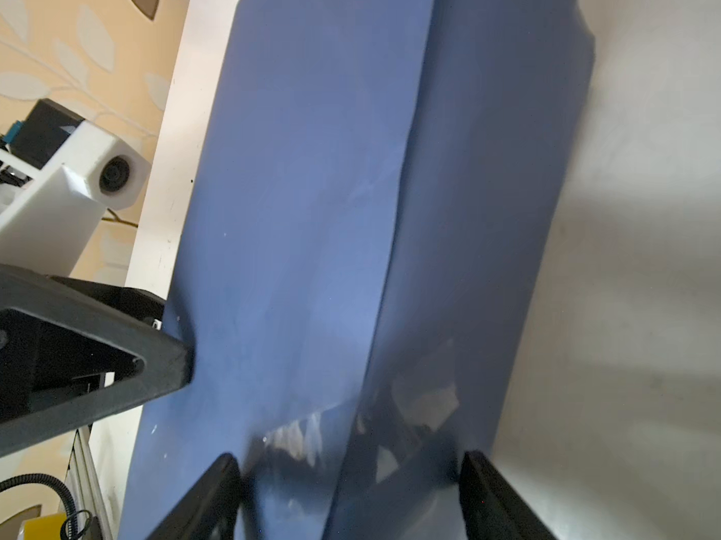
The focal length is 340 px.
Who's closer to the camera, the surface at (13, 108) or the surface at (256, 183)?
The surface at (256, 183).
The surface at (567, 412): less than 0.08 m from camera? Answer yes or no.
No.
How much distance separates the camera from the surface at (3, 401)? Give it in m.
0.104 m.
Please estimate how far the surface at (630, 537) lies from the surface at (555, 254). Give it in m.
0.077 m.
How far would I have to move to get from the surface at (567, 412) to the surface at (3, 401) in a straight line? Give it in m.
0.177 m.
